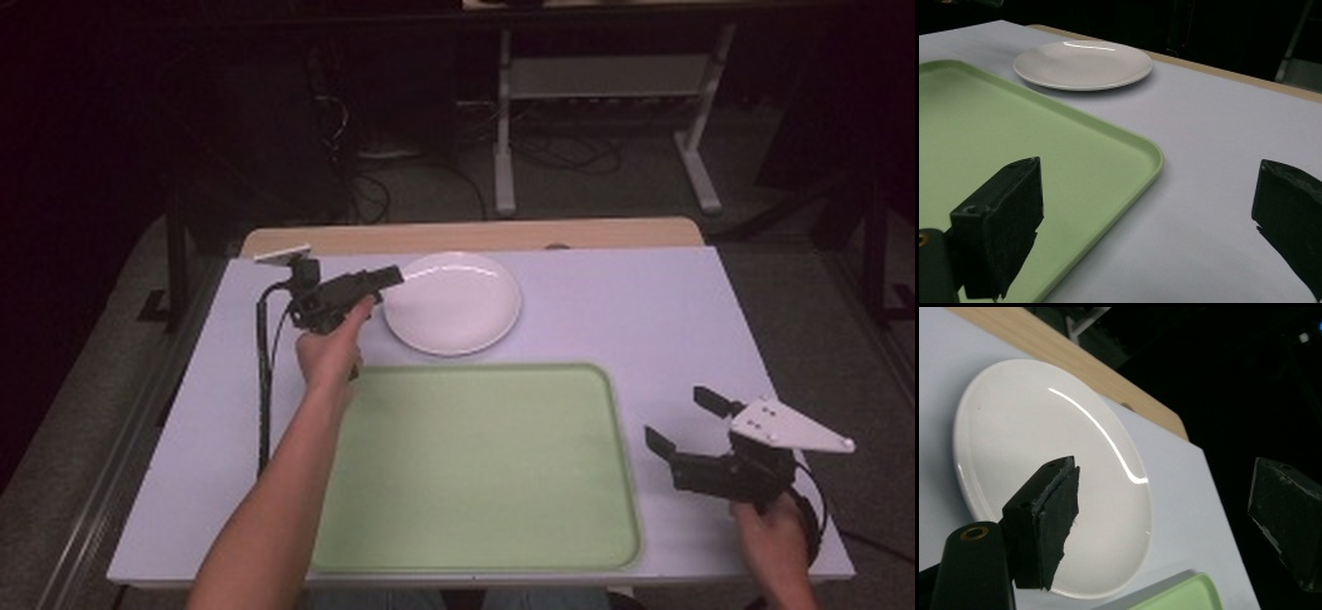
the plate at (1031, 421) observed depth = 23.5 cm
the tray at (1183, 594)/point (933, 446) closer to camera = point (933, 446)
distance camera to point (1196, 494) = 48.1 cm
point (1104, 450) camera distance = 30.0 cm
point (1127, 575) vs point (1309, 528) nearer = point (1309, 528)
